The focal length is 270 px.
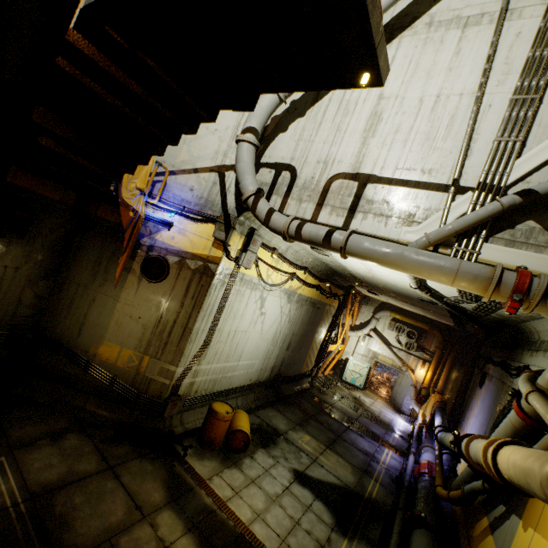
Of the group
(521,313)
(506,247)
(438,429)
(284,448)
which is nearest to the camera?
(506,247)

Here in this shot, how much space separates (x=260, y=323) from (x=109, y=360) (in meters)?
5.29

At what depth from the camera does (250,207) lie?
6980mm

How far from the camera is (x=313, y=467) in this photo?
31.1ft

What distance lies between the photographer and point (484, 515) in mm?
7117

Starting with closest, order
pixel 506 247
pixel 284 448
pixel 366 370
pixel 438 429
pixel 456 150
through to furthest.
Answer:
pixel 506 247 → pixel 456 150 → pixel 284 448 → pixel 438 429 → pixel 366 370

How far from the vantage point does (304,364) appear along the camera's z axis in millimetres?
16531

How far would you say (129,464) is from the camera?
266 inches

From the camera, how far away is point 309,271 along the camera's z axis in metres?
13.0

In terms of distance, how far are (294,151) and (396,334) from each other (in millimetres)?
18572

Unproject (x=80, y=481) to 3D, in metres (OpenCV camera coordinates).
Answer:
(-4.14, 4.45, 5.87)

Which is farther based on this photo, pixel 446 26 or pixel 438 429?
pixel 438 429

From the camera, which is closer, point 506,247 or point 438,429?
point 506,247

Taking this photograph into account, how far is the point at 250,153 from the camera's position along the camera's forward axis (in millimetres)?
7043

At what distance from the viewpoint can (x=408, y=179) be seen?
19.2ft

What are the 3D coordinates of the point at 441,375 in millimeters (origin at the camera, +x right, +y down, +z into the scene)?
(11694, 7088, 19141)

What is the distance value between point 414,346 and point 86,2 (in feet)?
75.1

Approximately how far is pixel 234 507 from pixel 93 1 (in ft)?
31.4

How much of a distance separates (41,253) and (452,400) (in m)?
23.9

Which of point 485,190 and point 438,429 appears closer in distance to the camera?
point 485,190

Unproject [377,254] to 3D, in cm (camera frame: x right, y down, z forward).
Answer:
(199, -37, 529)

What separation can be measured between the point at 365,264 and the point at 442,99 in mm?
4795

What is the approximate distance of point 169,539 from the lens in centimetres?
543
